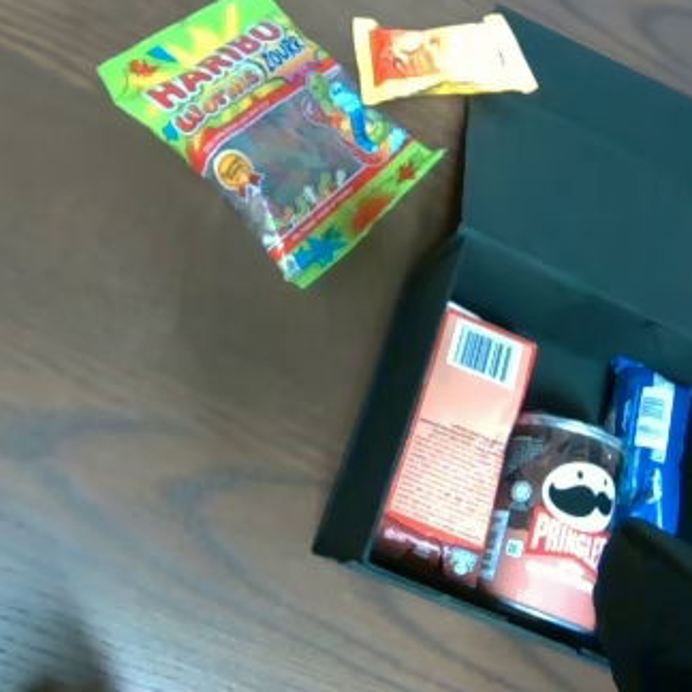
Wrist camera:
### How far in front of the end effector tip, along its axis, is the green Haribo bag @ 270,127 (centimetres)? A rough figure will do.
Close to 36 centimetres.

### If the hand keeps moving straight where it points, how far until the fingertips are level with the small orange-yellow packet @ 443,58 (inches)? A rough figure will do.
Still 17 inches.

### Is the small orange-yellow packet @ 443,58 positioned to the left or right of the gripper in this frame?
I'd say right.

